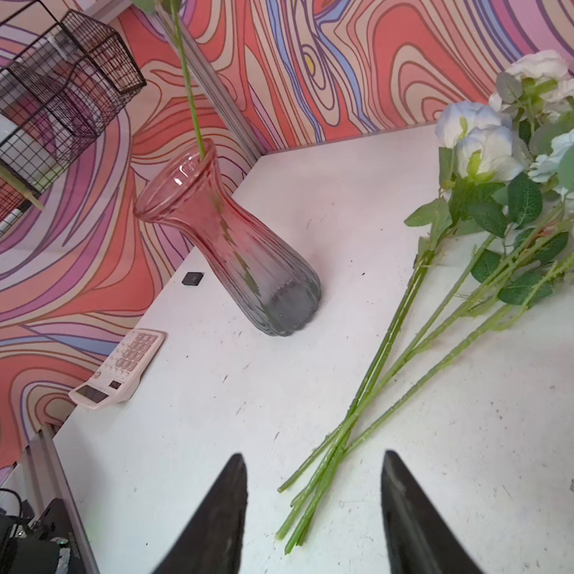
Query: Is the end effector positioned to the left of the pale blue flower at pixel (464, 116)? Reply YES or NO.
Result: YES.
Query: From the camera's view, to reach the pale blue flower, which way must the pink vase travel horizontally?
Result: Right.
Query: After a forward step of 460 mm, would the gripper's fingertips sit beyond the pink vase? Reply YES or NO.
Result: YES.
